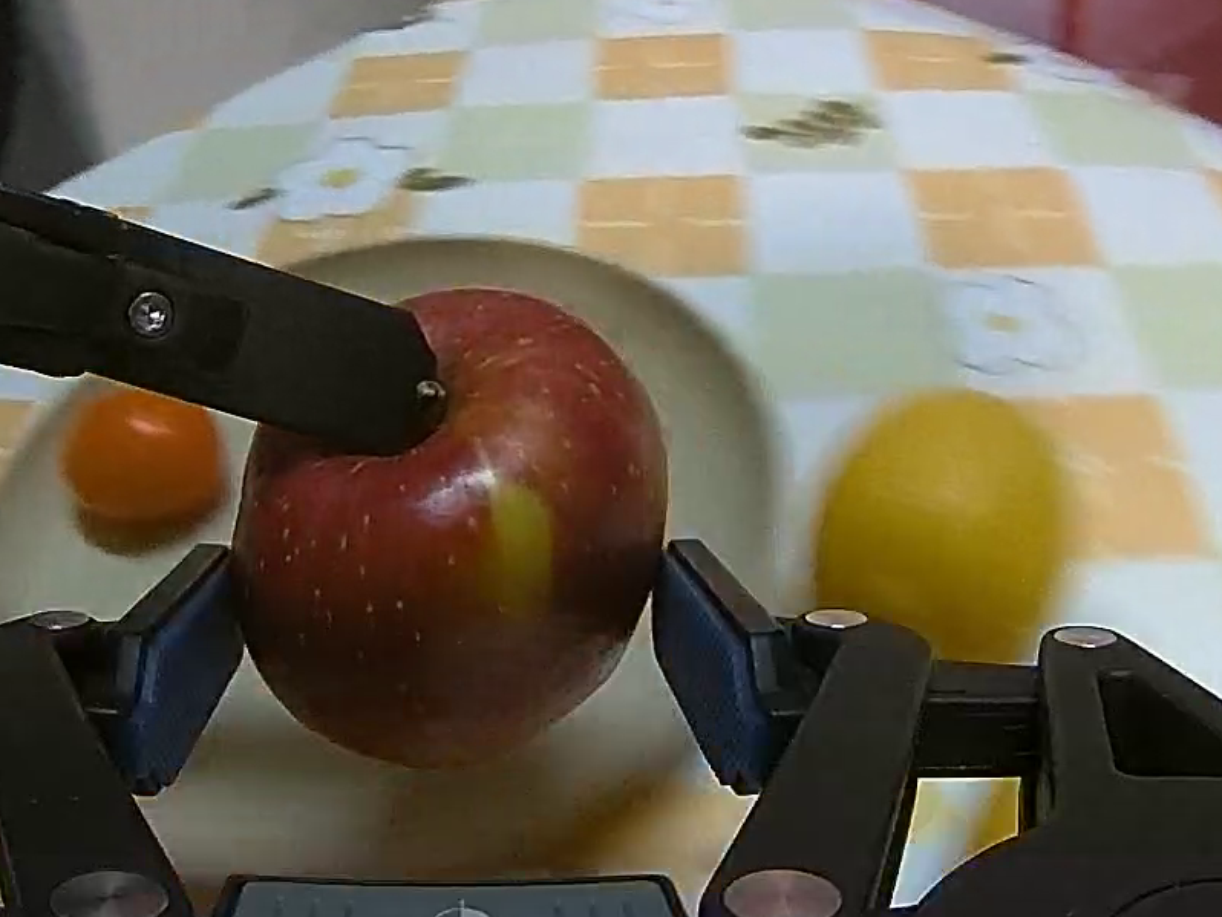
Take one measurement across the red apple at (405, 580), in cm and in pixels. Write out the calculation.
Physical size ~ 5.8 cm
Edge pixels: (276, 694), (634, 380)
Apparent size = sqrt((634 - 276)**2 + (694 - 380)**2) = 476 px
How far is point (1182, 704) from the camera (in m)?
0.071
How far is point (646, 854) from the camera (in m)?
0.199
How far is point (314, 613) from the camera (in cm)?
12.3
